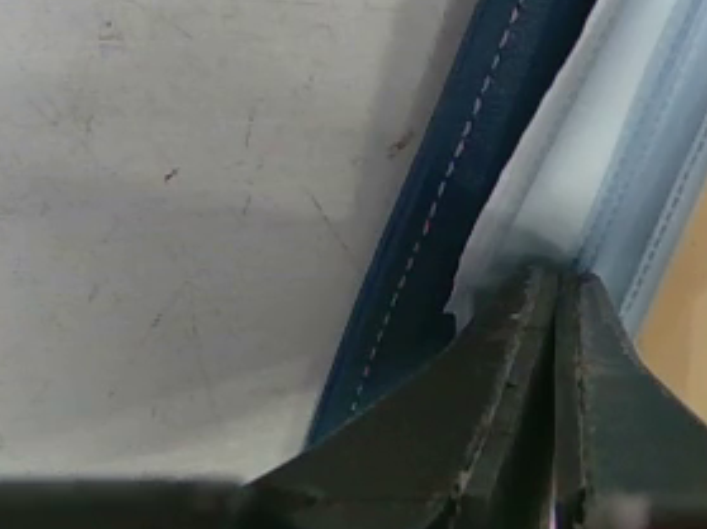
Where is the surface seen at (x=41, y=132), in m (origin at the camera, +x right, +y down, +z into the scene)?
(-0.031, -0.014, 0.122)

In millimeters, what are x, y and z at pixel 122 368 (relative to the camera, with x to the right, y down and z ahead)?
(-27, 12, 142)

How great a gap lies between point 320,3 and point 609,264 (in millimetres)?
51

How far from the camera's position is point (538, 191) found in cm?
13.4

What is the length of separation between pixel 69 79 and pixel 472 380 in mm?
53

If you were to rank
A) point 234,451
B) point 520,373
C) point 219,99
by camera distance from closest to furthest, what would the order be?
point 520,373
point 219,99
point 234,451

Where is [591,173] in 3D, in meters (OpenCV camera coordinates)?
(0.029, -0.011, 0.133)

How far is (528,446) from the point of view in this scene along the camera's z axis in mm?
85

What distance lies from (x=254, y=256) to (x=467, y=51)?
0.117 ft

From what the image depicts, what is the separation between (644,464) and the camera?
0.080 metres

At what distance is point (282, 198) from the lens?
0.441 ft

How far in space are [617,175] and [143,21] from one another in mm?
58

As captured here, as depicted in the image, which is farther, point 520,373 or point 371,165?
point 371,165

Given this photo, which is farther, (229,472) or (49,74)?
(229,472)

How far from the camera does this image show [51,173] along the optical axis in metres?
0.124

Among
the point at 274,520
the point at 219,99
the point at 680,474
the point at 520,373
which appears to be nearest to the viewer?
the point at 274,520

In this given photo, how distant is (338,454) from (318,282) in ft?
0.190

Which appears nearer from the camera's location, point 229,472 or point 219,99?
point 219,99

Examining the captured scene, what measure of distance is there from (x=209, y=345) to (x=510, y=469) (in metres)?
0.069

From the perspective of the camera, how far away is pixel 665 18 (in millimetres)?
123

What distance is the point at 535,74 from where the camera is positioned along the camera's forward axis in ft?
0.427

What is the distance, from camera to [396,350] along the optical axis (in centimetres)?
14.9

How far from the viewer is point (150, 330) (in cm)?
14.0
